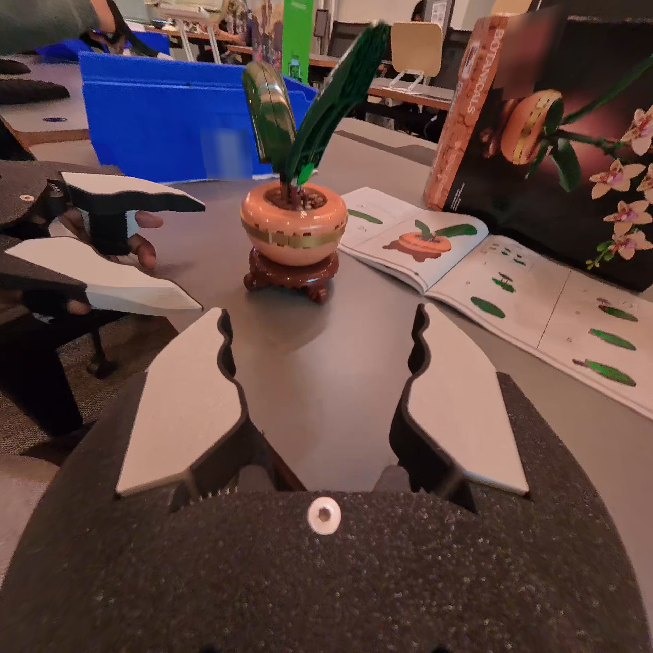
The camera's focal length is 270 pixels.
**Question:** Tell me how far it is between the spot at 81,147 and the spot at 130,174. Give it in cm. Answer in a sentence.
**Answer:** A string stretched from the spot at 81,147 to the spot at 130,174 would measure 19.2 cm.

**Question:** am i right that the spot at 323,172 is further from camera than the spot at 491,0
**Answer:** No

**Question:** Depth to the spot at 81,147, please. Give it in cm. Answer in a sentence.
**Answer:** The spot at 81,147 lies at roughly 43.2 cm from the camera.

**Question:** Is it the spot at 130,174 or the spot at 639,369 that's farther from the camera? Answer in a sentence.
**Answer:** Between the spot at 130,174 and the spot at 639,369, the one lying at greater depth is the spot at 130,174.

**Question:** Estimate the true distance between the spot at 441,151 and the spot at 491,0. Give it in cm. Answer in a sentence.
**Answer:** The straight-line distance between the spot at 441,151 and the spot at 491,0 is 543.0 cm.

